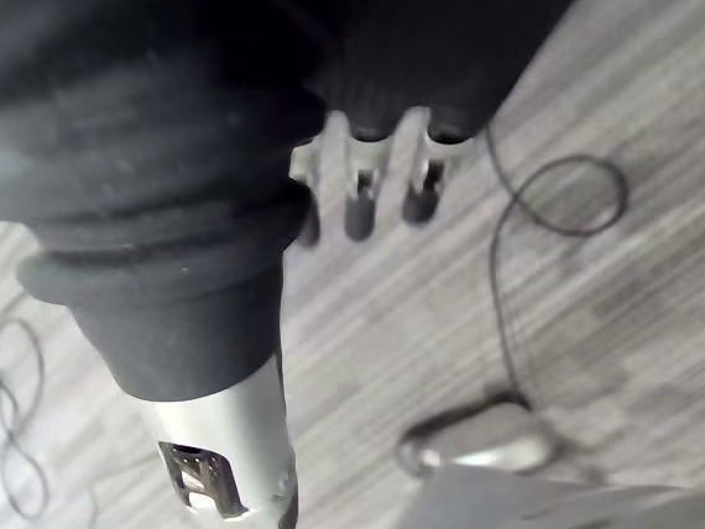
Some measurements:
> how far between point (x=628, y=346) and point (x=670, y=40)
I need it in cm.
36.9 centimeters
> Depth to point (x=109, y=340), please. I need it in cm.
5.8 centimeters
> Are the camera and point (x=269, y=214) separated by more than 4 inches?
No
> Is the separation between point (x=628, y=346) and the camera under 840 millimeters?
Yes
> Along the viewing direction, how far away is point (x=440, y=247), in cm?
51.0 centimeters
